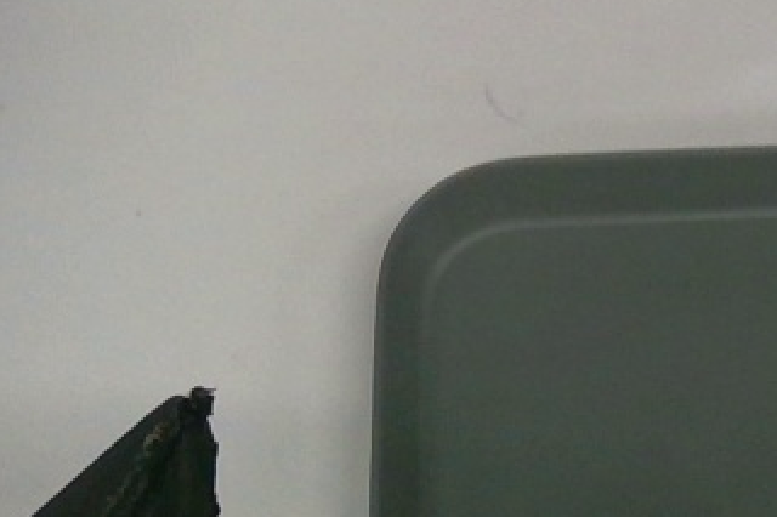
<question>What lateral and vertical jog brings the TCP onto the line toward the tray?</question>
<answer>Shift it 2.9 cm right and 9.1 cm down.</answer>
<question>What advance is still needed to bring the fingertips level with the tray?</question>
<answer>Around 6.8 cm forward.</answer>
